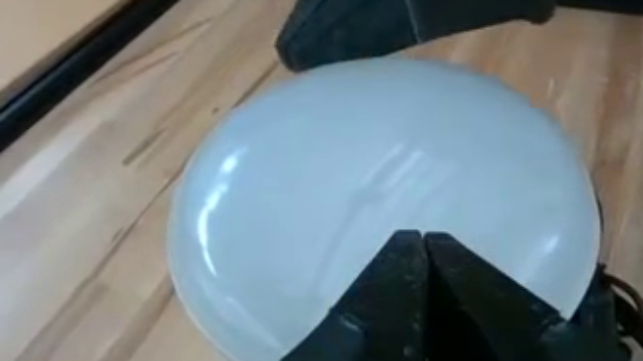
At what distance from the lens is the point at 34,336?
334 millimetres

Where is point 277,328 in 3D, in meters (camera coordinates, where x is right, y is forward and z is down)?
(-0.008, 0.124, 0.029)

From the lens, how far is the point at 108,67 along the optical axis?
0.517 metres

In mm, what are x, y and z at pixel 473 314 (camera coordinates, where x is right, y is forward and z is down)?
(18, 74, 16)

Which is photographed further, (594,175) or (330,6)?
(594,175)

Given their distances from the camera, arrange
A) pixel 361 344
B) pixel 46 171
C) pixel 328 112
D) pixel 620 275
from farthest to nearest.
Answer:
pixel 46 171 > pixel 620 275 > pixel 328 112 > pixel 361 344

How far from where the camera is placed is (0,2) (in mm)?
643

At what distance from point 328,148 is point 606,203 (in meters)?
0.247

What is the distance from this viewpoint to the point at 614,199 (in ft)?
1.123

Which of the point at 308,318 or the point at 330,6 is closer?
the point at 308,318

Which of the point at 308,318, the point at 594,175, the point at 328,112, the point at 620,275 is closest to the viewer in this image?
the point at 308,318

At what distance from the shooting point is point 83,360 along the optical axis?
0.320 m

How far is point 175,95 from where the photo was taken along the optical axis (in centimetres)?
47.6

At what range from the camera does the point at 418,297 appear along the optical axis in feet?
0.259

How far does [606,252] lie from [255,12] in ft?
1.170

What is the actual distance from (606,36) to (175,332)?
0.358 metres

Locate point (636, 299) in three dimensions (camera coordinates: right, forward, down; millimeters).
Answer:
(148, 294, 56)

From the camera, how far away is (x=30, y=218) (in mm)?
400

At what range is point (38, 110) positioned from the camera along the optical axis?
47.7 cm

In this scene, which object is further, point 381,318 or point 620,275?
point 620,275

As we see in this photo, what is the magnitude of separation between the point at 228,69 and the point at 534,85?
22.7 cm

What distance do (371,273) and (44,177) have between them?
1.279ft

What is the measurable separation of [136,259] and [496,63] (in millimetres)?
274
